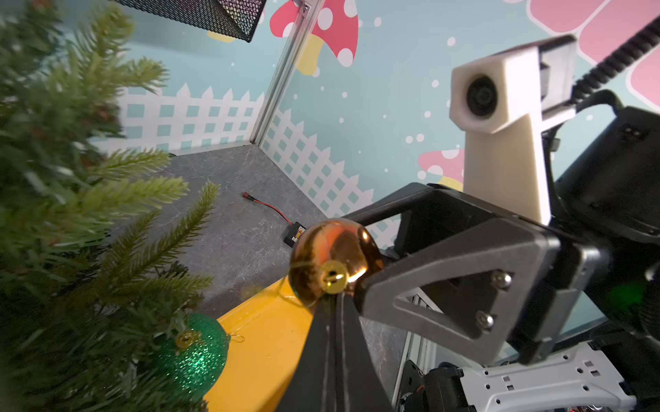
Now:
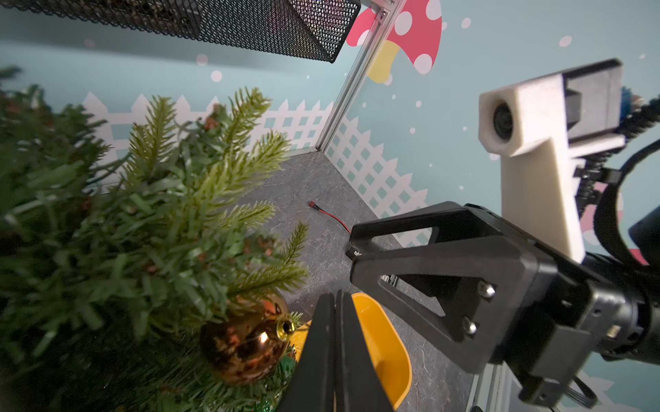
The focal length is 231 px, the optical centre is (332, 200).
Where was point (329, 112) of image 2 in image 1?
[261, 104]
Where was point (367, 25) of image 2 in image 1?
[291, 18]
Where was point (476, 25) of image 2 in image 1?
[386, 24]
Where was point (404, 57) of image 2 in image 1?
[329, 51]
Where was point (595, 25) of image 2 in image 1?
[470, 30]
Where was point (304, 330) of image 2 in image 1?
[238, 314]
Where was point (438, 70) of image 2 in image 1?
[359, 64]
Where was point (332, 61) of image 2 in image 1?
[248, 40]
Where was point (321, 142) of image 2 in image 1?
[256, 135]
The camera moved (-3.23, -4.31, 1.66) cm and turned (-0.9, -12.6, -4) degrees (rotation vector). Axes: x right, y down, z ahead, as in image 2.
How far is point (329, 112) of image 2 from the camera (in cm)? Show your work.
Same point in image 1: (261, 104)
Lens distortion: small
Corrected for the turn = (261, 104) rotated by (0.9, 12.6, 4) degrees = (320, 101)
Shift in y = 101 - 112 = -11 px
Pixels from centre = 101 - 200 = -99 px
Depth = (focal length * move down - pixels from centre * move ahead) / shift = (231 * (-4.31) - (-99) * 1.66) / (-11) = (-995.61 - (-164.34)) / (-11) = -831.27 / (-11) = 75.6 cm
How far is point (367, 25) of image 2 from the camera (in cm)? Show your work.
Same point in image 1: (291, 18)
Lens distortion: small, but non-square pixels can throw off triangulation
Depth: about 60.1 cm
